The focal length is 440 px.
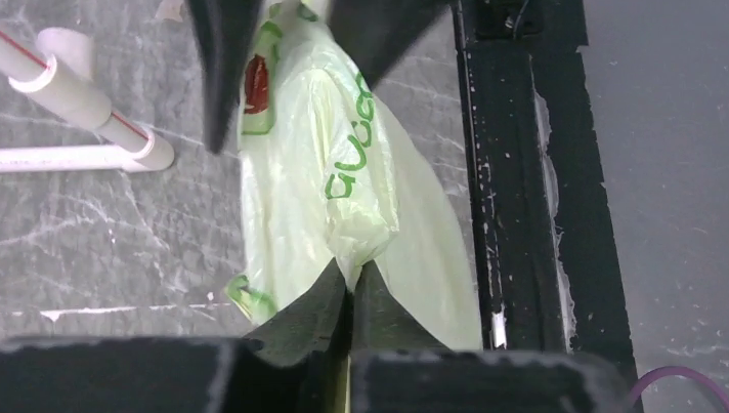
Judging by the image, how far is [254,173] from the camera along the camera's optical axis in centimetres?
17.2

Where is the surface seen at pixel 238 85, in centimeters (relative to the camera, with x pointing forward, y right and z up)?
(13.7, -3.9, 3.7)

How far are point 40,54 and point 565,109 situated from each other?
435mm

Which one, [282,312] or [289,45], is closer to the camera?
[282,312]

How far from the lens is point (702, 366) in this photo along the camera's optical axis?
36.4 centimetres

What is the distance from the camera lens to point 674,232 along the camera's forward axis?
394 mm

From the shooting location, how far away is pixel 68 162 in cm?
45.4

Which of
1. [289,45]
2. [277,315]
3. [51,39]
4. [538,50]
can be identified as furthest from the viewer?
[538,50]

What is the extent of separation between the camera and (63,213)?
46.8 cm

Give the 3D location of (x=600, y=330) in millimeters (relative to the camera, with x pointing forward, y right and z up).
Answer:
(379, 207, -109)

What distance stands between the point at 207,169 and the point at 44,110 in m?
0.213

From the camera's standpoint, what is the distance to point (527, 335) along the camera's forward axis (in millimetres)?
388

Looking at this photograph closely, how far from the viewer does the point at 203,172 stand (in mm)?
462

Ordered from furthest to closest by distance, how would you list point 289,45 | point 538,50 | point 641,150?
1. point 538,50
2. point 641,150
3. point 289,45

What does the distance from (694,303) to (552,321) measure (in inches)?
4.92

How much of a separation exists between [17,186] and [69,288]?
134mm

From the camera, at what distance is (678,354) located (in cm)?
36.8

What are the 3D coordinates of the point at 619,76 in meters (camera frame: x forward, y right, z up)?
(0.435, 0.256, 0.130)

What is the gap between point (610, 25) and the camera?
17.71 inches

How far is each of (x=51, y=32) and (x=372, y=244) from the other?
32.6cm

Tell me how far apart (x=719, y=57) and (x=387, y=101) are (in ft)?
1.095

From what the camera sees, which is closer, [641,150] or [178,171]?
[641,150]

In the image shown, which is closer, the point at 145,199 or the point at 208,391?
the point at 208,391
